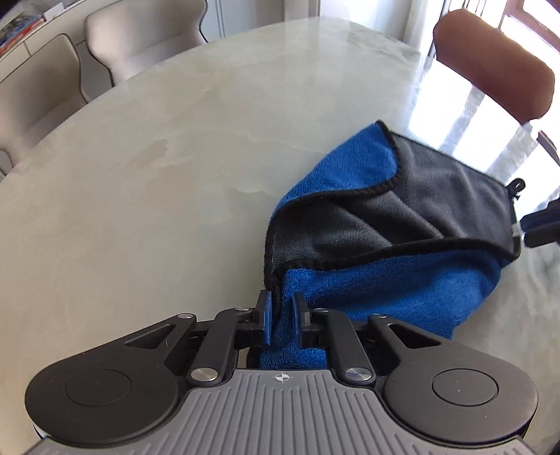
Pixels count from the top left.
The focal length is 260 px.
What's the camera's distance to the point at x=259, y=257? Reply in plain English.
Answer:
About 7.9 inches from the camera.
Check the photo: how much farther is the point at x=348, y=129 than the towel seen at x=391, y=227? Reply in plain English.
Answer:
2.9 inches farther.
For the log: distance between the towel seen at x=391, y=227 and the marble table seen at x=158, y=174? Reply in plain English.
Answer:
Around 8.8 inches, point to point.
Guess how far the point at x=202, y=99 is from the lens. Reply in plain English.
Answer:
The point at x=202, y=99 sits about 11.8 inches away.
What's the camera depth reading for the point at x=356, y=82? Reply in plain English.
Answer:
About 12.5 inches.
